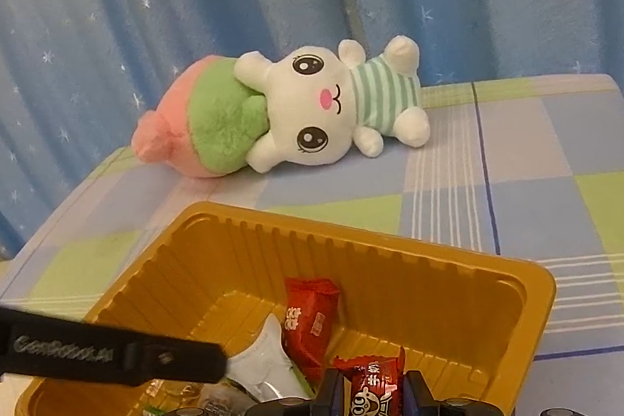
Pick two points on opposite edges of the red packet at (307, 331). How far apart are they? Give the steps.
Actual span ≈ 3.0 cm
Edge pixels: (282, 330), (331, 333)
Span in the image = √((331 − 282)² + (333 − 330)²) = 49 px
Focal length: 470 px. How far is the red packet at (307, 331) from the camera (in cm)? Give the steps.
Depth = focal length × actual span / span in the image = 470 × 3.0 / 49 = 28.8 cm
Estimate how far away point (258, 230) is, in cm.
30.1
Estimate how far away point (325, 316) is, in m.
0.28
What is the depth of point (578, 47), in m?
0.52
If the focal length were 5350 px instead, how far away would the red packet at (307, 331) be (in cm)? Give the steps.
Depth = focal length × actual span / span in the image = 5350 × 3.0 / 49 = 327.6 cm
